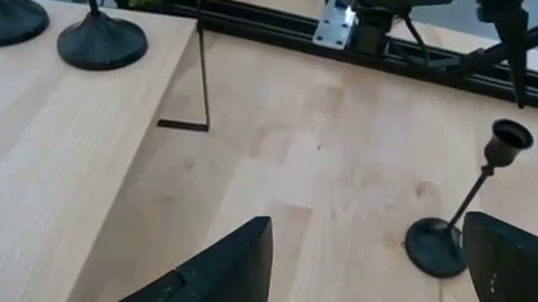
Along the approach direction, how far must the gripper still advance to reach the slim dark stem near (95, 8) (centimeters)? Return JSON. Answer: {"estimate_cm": 24.9}
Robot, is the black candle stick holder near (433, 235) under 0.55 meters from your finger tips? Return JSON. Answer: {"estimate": true}
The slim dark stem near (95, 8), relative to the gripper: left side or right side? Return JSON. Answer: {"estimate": "left"}
